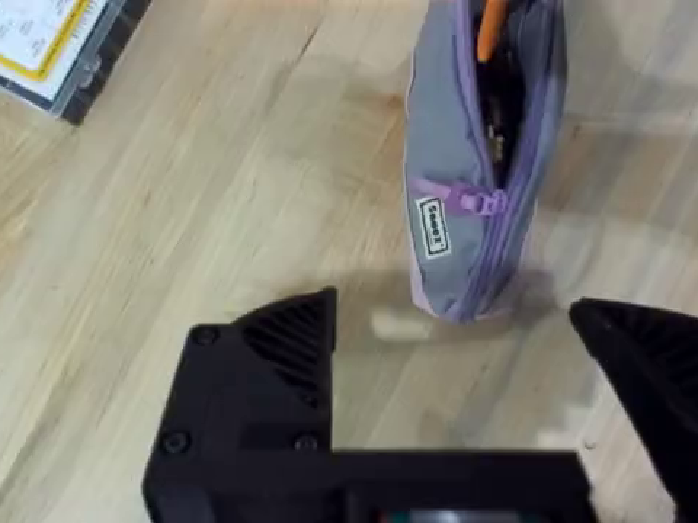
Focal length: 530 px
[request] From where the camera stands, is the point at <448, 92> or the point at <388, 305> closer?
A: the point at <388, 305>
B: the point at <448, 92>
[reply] B
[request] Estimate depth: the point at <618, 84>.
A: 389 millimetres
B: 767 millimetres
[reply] A
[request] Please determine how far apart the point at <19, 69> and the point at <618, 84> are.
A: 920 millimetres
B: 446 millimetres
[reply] B
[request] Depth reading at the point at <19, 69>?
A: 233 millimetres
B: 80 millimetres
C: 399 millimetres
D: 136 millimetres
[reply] C
